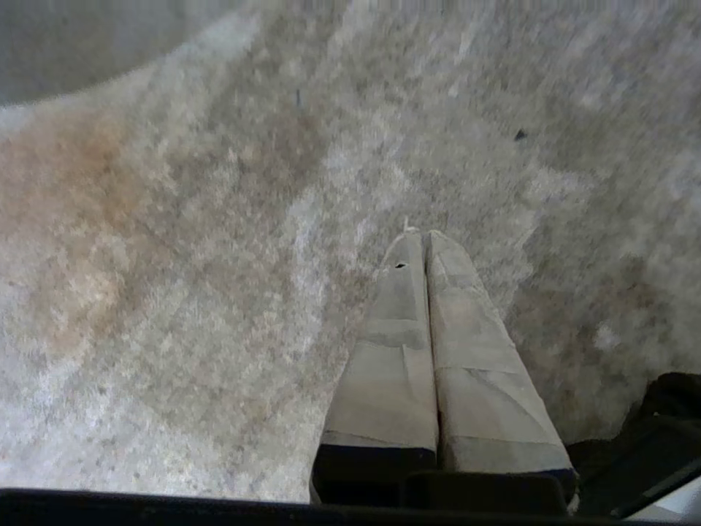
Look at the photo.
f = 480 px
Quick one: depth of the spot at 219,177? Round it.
about 54 cm

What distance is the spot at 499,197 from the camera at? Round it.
about 52 cm

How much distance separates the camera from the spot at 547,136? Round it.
about 51 cm

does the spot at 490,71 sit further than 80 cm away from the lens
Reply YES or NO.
NO

